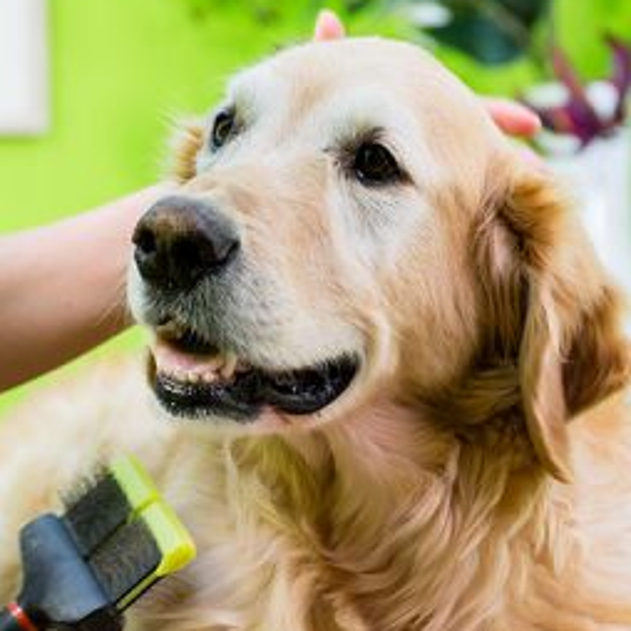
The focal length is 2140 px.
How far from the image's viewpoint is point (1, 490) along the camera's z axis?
1.79m

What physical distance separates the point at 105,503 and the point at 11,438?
1.89 ft

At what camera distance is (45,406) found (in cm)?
185

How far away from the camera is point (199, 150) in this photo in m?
1.58

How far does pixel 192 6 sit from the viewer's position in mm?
3338

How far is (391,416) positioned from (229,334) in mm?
141

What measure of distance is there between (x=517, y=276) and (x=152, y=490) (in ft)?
0.95

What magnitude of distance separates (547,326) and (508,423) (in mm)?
73

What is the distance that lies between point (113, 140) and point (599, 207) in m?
0.80

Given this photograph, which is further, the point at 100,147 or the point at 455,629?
the point at 100,147

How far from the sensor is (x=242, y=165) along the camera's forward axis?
142cm

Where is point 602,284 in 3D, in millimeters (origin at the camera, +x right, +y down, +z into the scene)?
(186, -20, 1404)

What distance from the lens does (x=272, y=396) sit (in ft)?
4.37

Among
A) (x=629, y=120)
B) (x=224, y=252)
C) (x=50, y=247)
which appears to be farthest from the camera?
(x=629, y=120)

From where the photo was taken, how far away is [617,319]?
1386mm

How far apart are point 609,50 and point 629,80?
15 cm

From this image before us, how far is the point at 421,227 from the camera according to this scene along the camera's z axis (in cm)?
140

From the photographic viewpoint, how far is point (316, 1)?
3.16 m

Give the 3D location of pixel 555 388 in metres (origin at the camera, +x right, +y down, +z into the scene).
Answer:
(0.15, 0.05, 1.35)

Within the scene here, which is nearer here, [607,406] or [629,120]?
[607,406]

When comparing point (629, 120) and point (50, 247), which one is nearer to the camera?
point (50, 247)

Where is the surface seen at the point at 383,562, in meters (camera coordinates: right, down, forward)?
(0.04, 0.16, 1.38)

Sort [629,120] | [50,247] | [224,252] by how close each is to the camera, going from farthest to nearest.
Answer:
[629,120] > [50,247] > [224,252]
